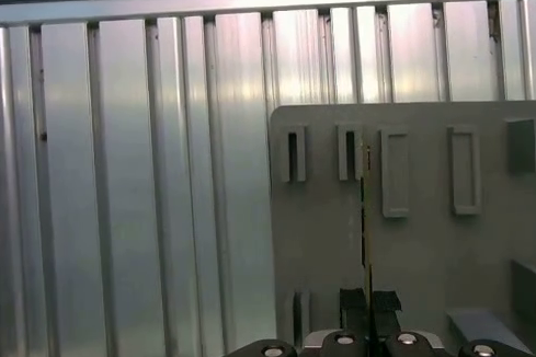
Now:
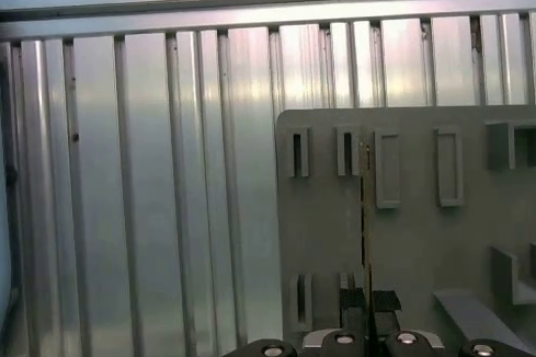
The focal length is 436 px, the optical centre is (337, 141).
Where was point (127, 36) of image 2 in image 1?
[102, 23]
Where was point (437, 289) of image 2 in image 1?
[452, 309]
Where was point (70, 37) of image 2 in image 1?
[38, 24]
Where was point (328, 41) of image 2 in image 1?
[328, 28]
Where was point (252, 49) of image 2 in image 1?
[243, 38]
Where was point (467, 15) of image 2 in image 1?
[484, 0]
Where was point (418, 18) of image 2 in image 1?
[429, 2]
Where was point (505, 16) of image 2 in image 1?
[527, 1]
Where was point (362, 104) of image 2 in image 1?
[366, 99]
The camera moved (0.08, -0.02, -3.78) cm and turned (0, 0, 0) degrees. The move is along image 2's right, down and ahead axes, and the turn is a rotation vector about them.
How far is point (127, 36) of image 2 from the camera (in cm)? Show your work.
In image 1: (102, 23)
Lens distortion: small
Corrected for the turn = (102, 23) rotated by (0, 0, 0) degrees = (102, 23)
Disparity in x = 102 − 127 = -25 px
Pixels from centre = 102 − 337 = -235 px
Depth = (focal length × move right − pixels from centre × move ahead) ÷ disparity = (436 × 0.08 − (-235) × (-3.78)) ÷ (-25) = (34.88 − 888.3) ÷ (-25) = -853.42 ÷ (-25) = 34.1 cm
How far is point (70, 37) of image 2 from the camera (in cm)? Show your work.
In image 1: (38, 24)
Lens distortion: too large to triangulate
Estimated depth ≈ 33.3 cm
